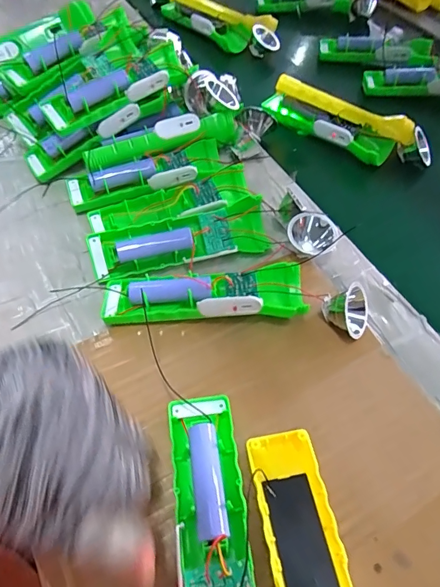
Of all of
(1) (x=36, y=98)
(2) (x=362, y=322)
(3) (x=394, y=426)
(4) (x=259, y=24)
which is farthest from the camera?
(4) (x=259, y=24)

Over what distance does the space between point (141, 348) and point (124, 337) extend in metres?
0.017

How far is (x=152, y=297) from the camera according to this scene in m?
0.335

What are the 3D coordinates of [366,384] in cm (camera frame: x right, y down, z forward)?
(11.2, 7.0, 32.1)

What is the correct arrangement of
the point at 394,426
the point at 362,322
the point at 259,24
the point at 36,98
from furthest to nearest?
the point at 259,24
the point at 36,98
the point at 362,322
the point at 394,426

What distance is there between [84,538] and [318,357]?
0.207 m

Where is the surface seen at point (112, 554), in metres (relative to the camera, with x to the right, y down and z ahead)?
(-0.048, 0.116, 0.187)

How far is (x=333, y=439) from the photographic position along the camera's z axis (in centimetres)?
29.6

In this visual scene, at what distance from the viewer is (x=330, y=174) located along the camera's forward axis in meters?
0.534

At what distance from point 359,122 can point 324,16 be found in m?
0.334

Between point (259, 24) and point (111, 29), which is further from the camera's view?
point (259, 24)

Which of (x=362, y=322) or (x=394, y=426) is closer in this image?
(x=394, y=426)

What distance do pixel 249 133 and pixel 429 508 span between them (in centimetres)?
37.3

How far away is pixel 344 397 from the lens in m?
0.314

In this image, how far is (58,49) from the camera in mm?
448

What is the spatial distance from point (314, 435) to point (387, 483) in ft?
0.181

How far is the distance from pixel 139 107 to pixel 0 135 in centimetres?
16.7

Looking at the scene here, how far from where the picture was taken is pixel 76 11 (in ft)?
1.762

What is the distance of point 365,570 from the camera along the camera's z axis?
0.823 ft

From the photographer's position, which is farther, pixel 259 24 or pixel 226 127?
pixel 259 24

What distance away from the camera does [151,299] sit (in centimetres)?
33.6

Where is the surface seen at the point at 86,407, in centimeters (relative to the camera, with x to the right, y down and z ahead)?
(-6.0, 5.1, 18.9)

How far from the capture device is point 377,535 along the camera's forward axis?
10.33 inches
